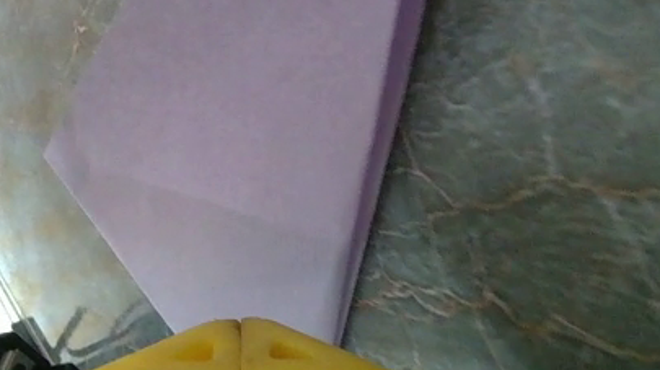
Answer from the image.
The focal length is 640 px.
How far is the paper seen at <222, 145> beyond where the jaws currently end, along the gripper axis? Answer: 4.8cm or so.
